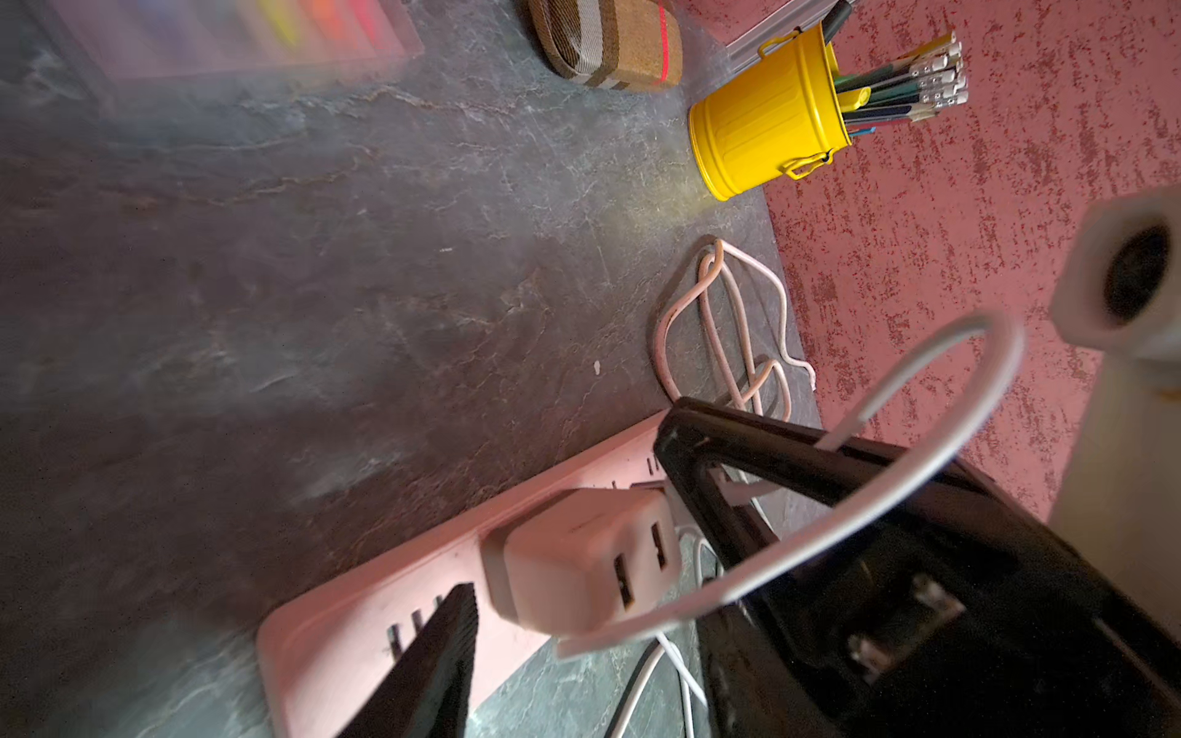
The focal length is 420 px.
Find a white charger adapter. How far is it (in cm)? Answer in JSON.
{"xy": [588, 564], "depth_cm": 10.0}
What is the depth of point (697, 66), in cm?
43.9
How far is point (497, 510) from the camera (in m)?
0.137
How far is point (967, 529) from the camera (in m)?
0.086
